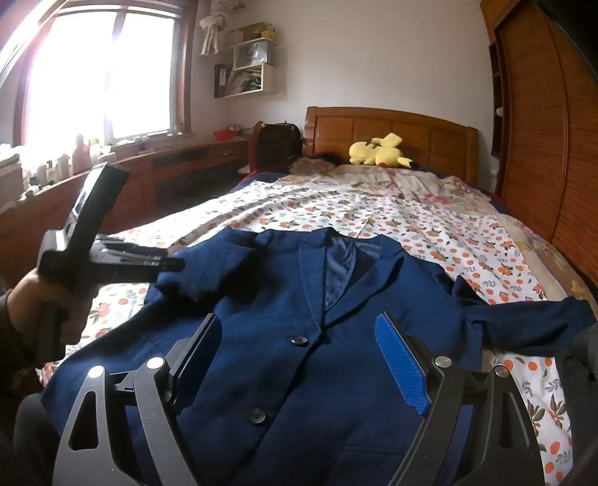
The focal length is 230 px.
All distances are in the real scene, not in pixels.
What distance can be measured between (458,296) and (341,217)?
471 mm

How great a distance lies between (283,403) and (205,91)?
7.830ft

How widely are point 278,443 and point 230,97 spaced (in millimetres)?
2441

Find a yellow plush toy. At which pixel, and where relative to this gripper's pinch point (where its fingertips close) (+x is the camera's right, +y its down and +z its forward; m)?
(378, 150), offset (0.573, -0.791, 1.344)

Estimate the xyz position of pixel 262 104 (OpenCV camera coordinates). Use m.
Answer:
(-0.358, -1.464, 1.887)

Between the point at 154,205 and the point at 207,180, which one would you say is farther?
the point at 207,180

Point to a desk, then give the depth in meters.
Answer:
(168, 165), 1.178 meters

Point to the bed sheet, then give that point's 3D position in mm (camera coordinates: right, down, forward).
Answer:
[430, 224], at (443, -99, 679)

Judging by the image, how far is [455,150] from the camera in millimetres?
1349

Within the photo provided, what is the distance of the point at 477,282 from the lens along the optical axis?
1.280ft

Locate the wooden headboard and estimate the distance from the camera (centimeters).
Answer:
(392,127), 149.8 centimeters

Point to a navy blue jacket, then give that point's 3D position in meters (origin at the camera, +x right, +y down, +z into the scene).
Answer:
(280,299), at (-0.028, 0.072, 0.361)

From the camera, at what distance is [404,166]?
1392 millimetres

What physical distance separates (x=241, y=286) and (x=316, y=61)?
2.121 metres

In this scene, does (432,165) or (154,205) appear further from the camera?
(432,165)

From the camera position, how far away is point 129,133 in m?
1.214

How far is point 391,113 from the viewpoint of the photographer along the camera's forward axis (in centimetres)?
147.4

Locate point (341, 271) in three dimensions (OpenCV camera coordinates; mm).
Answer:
(81, 32, 429)

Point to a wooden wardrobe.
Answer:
(542, 131)

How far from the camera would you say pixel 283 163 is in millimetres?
1503

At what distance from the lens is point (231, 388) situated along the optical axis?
0.204 m

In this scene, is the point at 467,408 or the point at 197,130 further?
the point at 197,130

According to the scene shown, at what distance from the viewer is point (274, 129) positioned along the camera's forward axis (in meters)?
1.290
